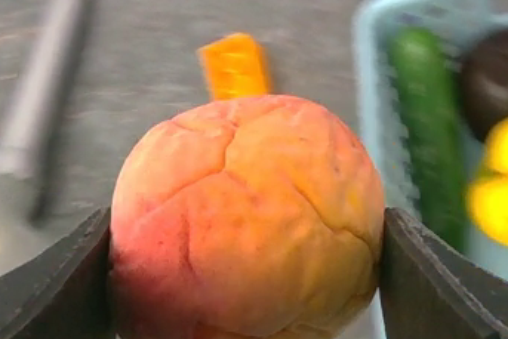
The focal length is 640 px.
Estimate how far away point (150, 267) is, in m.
0.116
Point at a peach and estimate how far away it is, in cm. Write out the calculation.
Pixel: (246, 218)
Edges: (111, 236), (381, 236)
Span in pixels = 381 - 111 = 270 px
True span ≈ 5.2 cm
Depth = focal length × true span / span in pixels = 640 × 5.2 / 270 = 12.3 cm
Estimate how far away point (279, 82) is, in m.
0.450
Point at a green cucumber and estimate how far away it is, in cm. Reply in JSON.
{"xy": [416, 49], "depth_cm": 33.2}
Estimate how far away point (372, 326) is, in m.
0.346
